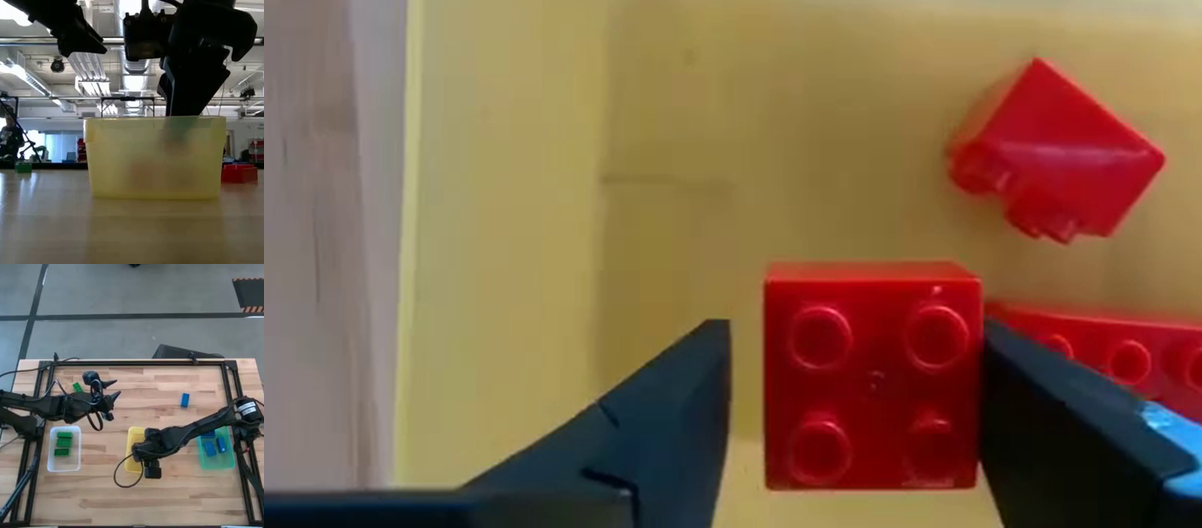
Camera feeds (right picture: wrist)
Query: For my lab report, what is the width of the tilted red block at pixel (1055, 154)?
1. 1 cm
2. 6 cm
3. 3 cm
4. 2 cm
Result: 3
